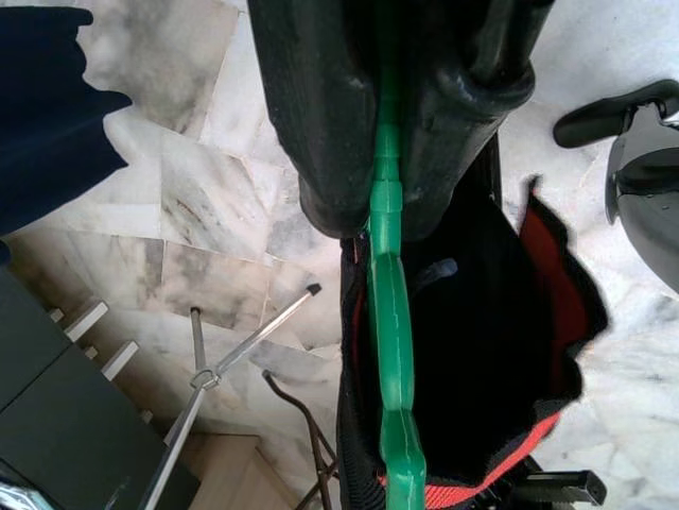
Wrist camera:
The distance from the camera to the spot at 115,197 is 44.8 in.
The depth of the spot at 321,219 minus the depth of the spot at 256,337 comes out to -39.3 in.
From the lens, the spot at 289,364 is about 54.1 in away.
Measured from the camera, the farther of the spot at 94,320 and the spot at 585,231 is the spot at 94,320.
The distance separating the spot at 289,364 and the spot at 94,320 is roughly 26.0 in.
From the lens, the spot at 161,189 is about 42.7 in away.
